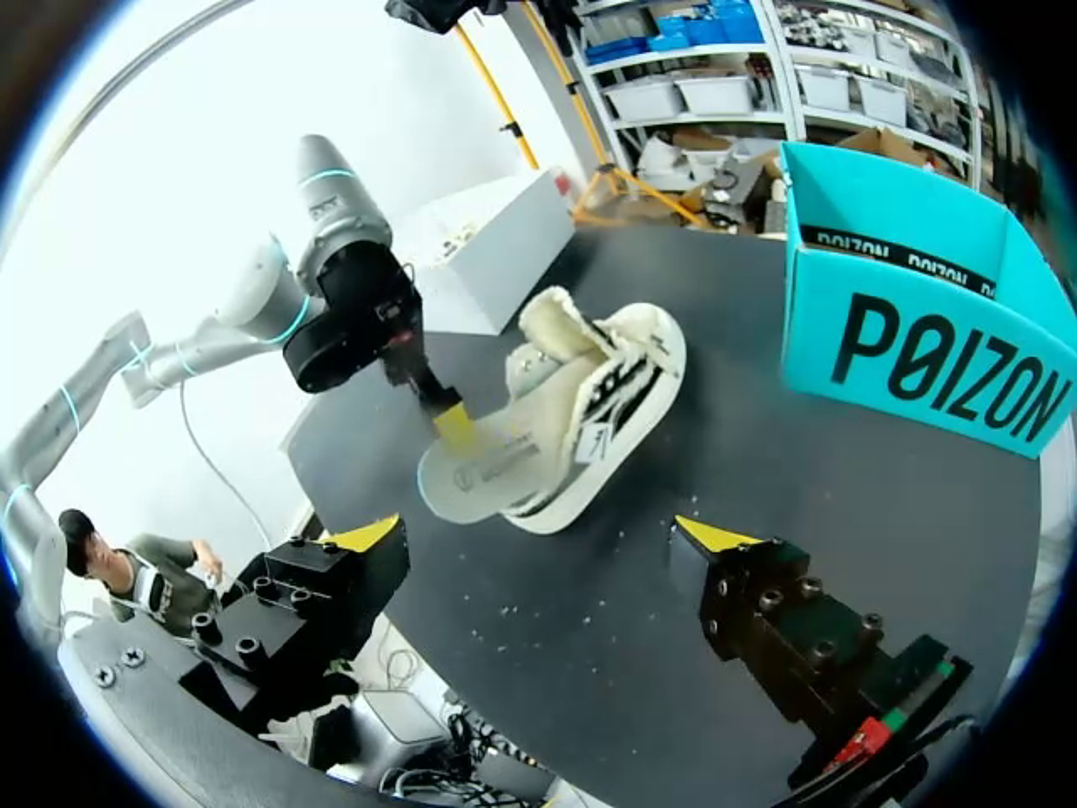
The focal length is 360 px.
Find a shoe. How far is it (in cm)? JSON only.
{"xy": [593, 386], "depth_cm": 26.2}
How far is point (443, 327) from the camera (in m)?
0.584
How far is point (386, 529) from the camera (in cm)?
9.5
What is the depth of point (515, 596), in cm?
28.1
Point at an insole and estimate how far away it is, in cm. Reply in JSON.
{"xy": [510, 462], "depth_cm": 25.2}
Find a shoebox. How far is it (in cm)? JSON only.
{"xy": [480, 244], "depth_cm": 45.4}
